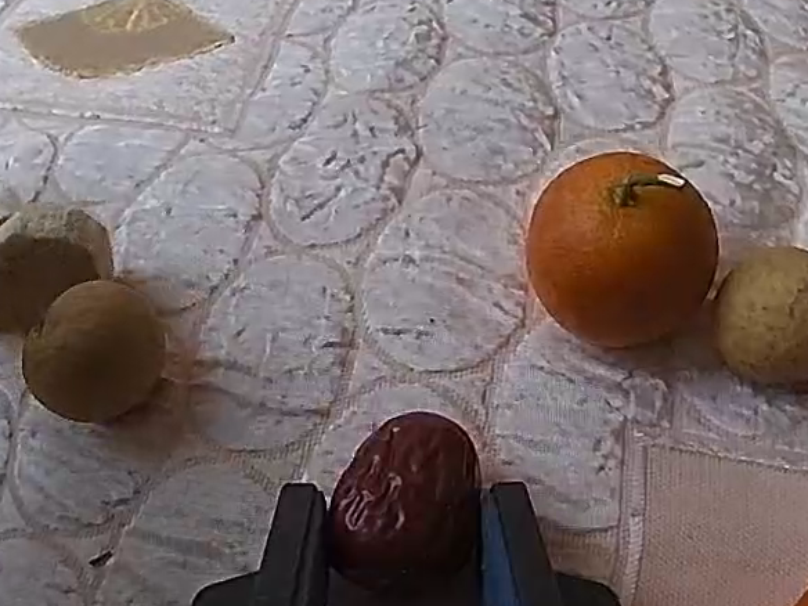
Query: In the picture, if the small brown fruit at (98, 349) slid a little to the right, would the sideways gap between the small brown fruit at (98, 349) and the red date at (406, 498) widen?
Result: No.
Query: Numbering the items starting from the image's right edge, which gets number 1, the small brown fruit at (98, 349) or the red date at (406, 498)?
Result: The red date.
